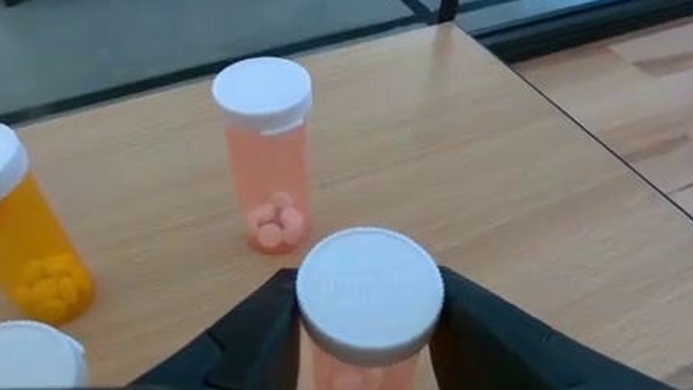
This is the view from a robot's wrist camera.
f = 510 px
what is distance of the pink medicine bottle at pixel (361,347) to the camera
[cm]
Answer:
8.5
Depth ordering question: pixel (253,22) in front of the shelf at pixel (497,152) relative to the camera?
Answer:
nope
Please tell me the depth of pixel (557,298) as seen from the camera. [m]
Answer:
0.163
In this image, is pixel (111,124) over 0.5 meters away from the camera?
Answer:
nope
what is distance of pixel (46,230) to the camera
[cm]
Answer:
13.4
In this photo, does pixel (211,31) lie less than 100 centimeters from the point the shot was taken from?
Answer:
nope
